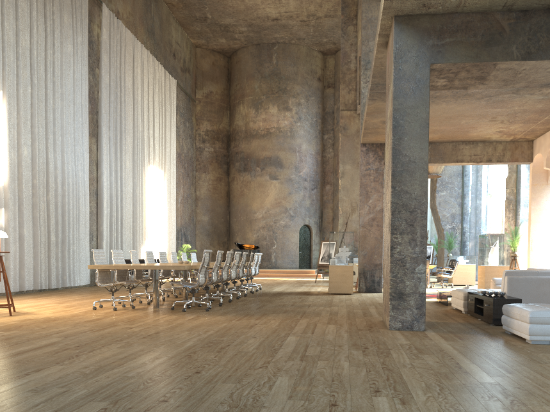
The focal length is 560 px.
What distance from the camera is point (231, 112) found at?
101 feet

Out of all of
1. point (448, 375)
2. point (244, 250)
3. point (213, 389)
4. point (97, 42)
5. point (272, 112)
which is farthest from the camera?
point (272, 112)

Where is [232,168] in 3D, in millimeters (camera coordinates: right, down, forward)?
(-2264, -1933, 30276)

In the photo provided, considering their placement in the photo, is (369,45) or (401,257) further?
(369,45)

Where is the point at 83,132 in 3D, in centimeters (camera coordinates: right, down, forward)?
(-546, -207, 1653)

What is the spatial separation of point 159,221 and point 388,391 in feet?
65.8

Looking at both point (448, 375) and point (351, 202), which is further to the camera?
point (351, 202)

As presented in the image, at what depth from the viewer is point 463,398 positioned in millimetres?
3468

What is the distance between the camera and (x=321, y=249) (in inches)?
797

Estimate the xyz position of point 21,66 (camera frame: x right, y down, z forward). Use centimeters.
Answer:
(-579, -315, 1346)

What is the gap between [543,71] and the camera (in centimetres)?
736

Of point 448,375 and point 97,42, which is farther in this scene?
point 97,42

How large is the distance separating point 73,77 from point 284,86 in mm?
14546

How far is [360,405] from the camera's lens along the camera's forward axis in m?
3.28

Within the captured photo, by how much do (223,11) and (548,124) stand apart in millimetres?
16879

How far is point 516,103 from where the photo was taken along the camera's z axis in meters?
11.0

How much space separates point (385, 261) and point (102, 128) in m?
12.7

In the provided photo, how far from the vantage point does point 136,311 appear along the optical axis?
902cm

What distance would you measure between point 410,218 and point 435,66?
1.89 meters

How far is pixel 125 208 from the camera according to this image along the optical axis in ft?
63.7

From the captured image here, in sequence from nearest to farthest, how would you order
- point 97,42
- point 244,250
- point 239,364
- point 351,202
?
point 239,364, point 97,42, point 351,202, point 244,250

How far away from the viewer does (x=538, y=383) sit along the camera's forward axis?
3907mm

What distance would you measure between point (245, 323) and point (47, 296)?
6.79m
